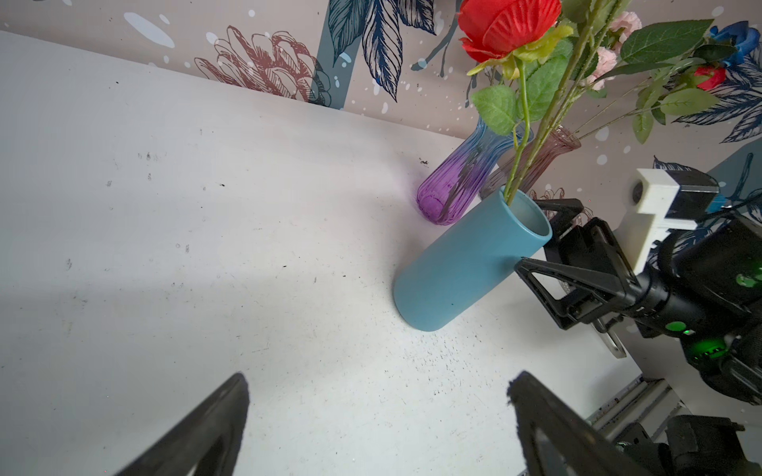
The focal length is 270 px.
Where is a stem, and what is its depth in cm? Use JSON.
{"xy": [522, 68], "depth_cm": 23.1}
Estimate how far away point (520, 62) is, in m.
0.23
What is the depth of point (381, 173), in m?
0.58
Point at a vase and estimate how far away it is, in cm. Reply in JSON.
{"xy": [498, 233], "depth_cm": 27.2}
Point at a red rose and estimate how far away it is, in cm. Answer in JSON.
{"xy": [501, 25], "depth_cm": 21.6}
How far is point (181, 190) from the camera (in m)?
0.36
